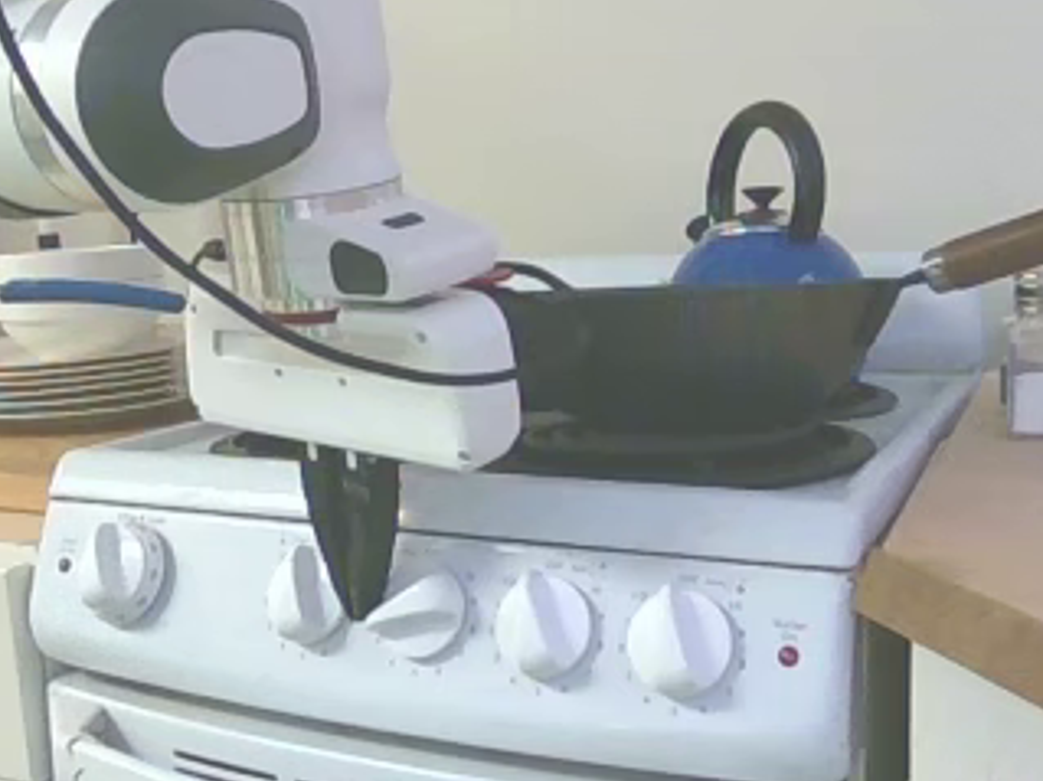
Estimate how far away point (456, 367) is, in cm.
55.3
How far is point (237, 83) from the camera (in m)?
0.507
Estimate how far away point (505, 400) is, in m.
0.575
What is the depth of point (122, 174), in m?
0.496
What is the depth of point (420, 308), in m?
0.553
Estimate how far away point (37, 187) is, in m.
0.538
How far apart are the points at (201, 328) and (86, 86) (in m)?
0.205
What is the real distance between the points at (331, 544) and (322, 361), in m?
0.100
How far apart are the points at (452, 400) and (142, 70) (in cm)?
18.6
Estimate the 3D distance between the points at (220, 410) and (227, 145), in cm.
20.3
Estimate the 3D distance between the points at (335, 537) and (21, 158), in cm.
24.1
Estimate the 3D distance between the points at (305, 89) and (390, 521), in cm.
22.5
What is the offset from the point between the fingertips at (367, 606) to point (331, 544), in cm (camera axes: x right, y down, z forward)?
-1.7, -3.3, -1.1
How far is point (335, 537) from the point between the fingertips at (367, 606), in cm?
4.3
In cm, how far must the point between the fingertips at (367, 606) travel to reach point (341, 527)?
4.7
